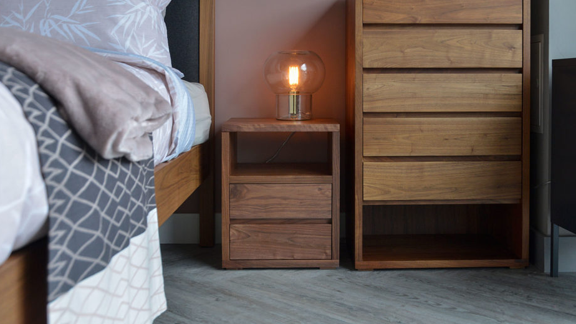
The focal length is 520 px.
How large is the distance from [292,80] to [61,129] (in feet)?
4.70

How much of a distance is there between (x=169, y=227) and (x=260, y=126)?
759 mm

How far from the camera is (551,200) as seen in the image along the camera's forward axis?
6.02 ft

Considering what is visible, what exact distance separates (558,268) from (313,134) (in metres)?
1.11

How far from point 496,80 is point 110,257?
154 centimetres

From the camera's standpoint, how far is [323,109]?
2.33 meters

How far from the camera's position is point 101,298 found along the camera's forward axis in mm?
744

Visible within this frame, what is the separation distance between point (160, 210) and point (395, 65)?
999 millimetres

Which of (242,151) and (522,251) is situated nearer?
(522,251)

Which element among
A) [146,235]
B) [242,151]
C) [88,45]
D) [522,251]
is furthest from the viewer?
[242,151]

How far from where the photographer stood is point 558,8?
185 cm

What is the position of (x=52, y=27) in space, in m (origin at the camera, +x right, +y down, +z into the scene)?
(-0.73, -0.42, 1.62)

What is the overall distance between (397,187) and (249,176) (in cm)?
54

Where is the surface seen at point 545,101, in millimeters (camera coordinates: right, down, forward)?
(933, -218, 1883)

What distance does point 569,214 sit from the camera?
173cm

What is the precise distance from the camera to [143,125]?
34.4 inches

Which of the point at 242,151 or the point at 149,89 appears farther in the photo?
the point at 242,151

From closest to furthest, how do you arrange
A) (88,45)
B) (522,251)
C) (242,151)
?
1. (88,45)
2. (522,251)
3. (242,151)

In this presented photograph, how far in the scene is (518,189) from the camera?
1900 millimetres

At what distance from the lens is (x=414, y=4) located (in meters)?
1.83

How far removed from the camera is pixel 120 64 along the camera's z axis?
1244 mm

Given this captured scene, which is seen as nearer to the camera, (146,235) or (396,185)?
(146,235)

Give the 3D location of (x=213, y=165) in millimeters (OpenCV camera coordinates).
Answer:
(-329, 15, 2305)
